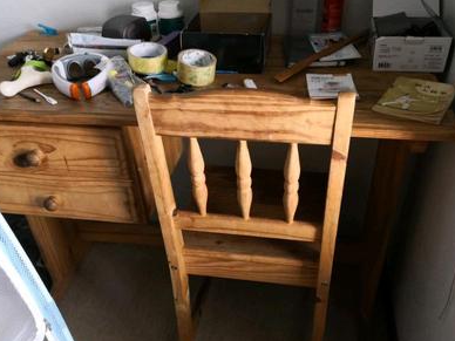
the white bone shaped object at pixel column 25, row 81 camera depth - 1.62 m.
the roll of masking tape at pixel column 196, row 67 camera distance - 1.56 m.
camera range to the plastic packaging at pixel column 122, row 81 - 1.59 m.
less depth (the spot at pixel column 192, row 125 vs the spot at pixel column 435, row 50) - The spot at pixel column 192, row 125.
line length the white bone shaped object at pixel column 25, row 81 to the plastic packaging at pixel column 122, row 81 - 0.25 m.
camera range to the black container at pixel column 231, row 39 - 1.64 m.
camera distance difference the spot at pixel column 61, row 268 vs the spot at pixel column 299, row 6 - 0.47 m.
